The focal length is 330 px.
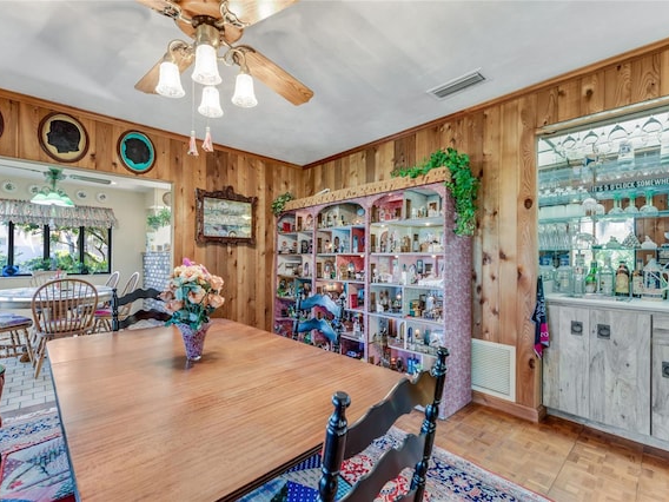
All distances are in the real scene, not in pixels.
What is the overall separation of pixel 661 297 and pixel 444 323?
1.52 metres

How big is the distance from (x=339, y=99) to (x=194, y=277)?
1996 millimetres

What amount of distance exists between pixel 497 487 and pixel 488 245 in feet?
5.78

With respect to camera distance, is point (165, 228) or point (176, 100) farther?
point (165, 228)

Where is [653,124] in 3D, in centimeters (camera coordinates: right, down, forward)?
(227, -90, 242)

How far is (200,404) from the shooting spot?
1.12 meters

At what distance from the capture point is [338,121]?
10.6 feet

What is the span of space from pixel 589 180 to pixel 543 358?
1.50 meters

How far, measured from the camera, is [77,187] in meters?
6.23

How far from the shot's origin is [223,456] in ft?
2.76

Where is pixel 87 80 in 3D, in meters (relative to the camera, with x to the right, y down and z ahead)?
(-1.87, -1.29, 2.41)

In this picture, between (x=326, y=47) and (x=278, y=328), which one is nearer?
(x=326, y=47)

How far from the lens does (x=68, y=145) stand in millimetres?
2864

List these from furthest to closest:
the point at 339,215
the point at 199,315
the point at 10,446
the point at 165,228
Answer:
the point at 165,228, the point at 339,215, the point at 10,446, the point at 199,315

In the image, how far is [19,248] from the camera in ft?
19.3

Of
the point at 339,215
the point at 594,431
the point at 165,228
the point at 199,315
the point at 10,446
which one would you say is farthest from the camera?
the point at 165,228

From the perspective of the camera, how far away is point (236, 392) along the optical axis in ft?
4.02

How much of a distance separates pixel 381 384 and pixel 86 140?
11.0 feet

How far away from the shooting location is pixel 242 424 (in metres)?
1.00

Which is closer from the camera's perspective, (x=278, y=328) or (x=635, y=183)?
(x=635, y=183)

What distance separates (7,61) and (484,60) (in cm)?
326

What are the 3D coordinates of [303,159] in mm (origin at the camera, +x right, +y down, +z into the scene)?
(-433, -1244, 4448)

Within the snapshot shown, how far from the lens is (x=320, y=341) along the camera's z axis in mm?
3868
